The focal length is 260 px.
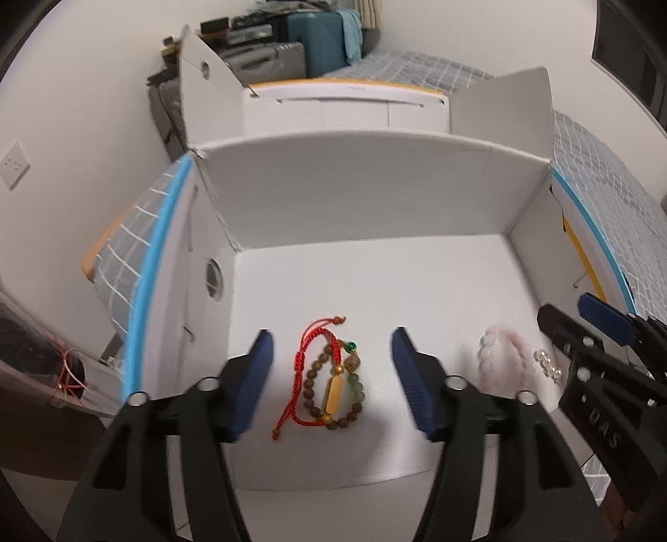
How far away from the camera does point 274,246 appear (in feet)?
0.821

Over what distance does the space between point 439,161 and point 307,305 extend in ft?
0.547

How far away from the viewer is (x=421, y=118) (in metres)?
0.354

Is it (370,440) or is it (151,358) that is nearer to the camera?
(151,358)

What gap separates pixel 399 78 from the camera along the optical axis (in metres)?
0.639

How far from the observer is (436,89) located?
63.6 centimetres

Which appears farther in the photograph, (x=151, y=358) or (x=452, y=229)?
(x=452, y=229)

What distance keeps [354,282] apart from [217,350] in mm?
132

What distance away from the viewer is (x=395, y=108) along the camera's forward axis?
0.344 meters

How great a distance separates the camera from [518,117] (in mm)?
205

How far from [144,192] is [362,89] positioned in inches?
28.47

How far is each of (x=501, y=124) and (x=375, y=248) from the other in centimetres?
24.8

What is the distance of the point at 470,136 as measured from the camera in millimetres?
313

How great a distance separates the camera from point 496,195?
0.216m

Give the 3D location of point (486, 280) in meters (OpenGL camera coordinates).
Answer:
(0.164, -0.006, -0.238)

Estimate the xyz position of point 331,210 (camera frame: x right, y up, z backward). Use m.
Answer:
(-0.001, 0.056, -0.220)

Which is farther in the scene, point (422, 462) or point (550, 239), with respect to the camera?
point (550, 239)
